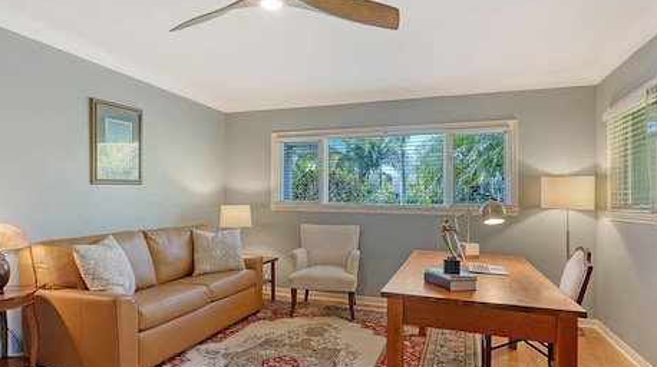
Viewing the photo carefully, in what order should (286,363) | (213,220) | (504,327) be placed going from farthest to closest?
(213,220), (286,363), (504,327)

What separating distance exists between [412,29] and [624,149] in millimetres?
2017

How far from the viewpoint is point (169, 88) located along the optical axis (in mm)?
4320

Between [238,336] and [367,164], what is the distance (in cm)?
245

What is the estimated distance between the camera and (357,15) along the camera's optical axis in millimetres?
2045

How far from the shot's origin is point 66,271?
8.98ft

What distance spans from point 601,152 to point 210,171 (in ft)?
13.5

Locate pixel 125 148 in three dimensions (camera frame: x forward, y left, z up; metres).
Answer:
(3.72, 1.88, 0.32)

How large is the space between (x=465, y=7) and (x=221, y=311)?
2950 mm

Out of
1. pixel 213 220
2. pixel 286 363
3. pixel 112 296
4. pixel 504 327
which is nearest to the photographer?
pixel 504 327

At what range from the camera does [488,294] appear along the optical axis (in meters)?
2.06

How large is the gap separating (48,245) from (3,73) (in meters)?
1.22

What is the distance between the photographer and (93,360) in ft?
8.15

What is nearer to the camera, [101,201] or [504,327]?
[504,327]

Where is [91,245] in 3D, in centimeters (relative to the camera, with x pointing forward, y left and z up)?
(278, 167, -44)

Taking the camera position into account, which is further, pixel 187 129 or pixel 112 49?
pixel 187 129

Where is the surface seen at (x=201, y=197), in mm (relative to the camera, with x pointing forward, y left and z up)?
(4888, 1533, -166)

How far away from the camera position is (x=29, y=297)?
2.41 meters

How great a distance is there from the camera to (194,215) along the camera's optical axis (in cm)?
475

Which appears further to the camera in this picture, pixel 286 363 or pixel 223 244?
pixel 223 244

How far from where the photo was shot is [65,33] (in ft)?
9.96

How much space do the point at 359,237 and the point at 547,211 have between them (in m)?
1.91

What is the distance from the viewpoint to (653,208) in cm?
300
